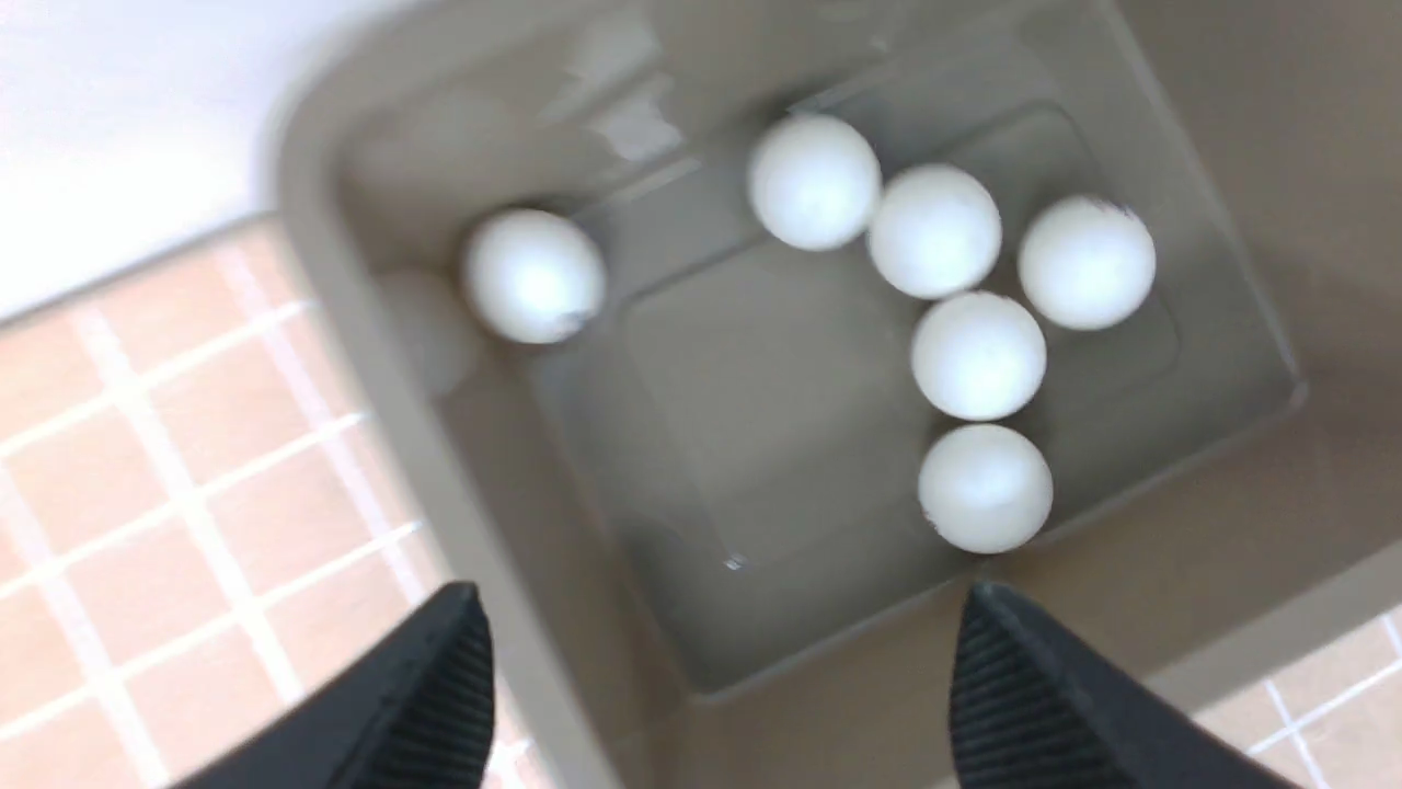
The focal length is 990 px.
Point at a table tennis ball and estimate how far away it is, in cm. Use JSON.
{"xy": [1088, 244], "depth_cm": 30.8}
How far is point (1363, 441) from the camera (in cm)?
31.3
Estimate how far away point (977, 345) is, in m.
0.303
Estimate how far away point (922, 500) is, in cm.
32.2
